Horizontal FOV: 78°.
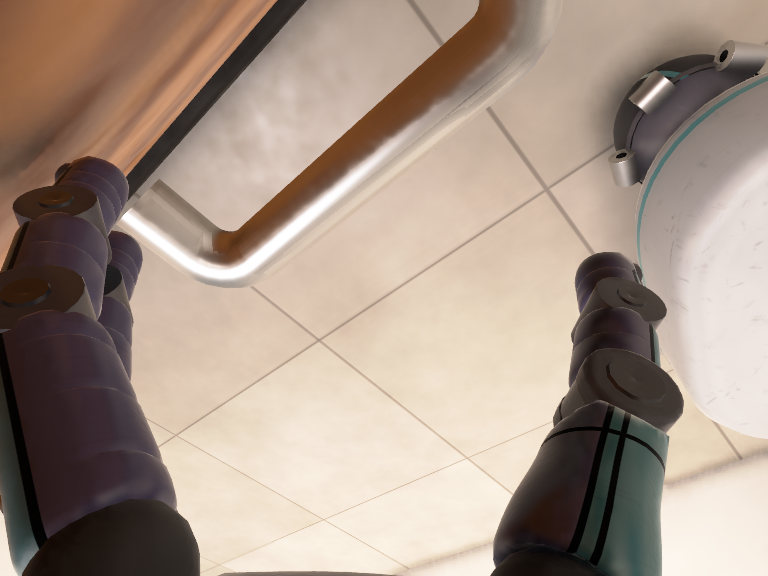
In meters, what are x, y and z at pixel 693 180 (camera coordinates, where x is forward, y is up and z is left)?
(0.406, 0.092, -0.266)

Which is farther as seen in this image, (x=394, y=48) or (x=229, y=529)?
(x=229, y=529)

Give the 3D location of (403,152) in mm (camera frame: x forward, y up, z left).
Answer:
(103, 30, -4)

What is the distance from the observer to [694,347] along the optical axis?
0.469 m

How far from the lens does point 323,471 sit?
1.087 m

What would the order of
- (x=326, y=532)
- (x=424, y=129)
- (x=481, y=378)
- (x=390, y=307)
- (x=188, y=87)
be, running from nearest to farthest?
(x=424, y=129)
(x=188, y=87)
(x=390, y=307)
(x=481, y=378)
(x=326, y=532)

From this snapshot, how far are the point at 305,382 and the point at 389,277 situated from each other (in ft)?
0.981

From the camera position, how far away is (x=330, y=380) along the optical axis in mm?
900

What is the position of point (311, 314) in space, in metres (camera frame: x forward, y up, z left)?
(0.802, -0.045, 0.123)

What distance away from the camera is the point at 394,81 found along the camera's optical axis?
1.878 feet

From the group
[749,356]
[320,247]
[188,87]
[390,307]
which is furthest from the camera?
[390,307]

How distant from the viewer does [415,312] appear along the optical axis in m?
0.790

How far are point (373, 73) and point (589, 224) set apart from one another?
366 mm

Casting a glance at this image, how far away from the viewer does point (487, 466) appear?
1047 millimetres

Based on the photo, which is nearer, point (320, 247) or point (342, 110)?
point (342, 110)

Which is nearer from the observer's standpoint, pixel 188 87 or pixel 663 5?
pixel 188 87

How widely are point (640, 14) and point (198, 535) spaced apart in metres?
1.488

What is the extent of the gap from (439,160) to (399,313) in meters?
0.272

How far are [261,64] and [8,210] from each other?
537 mm

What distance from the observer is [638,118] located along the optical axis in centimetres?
48.7

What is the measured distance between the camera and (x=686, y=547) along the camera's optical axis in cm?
95.9

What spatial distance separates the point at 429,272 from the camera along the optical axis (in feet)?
2.426

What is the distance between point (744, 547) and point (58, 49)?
1.227 m
